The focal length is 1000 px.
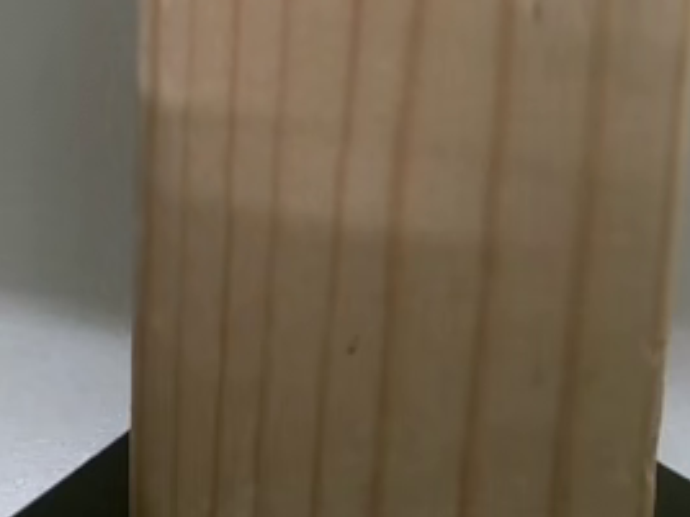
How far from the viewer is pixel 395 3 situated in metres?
0.064

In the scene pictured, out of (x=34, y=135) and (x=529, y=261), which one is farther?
(x=34, y=135)

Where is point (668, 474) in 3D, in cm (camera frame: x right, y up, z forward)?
(2.9, -2.0, 9.2)

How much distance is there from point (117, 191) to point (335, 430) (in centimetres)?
7.3

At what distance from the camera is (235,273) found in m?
0.068

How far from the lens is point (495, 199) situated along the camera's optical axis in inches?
2.60

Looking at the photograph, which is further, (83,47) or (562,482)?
(83,47)

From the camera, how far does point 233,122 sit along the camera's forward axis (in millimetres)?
67

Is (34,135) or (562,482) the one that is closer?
(562,482)

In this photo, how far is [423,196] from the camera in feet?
0.216

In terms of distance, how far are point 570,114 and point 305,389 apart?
0.025 metres

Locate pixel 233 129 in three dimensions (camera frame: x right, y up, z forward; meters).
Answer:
(-0.008, 0.009, 0.067)

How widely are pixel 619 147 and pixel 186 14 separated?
0.096 ft

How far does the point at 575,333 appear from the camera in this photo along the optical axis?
0.067 meters

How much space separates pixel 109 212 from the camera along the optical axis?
0.132 meters

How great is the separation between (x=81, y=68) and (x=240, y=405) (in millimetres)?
76

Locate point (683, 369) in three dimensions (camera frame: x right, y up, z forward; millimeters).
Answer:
(43, -14, 132)

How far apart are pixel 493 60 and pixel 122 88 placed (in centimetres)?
7.8

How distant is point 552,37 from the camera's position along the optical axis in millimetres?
64

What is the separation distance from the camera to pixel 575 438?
0.068 m
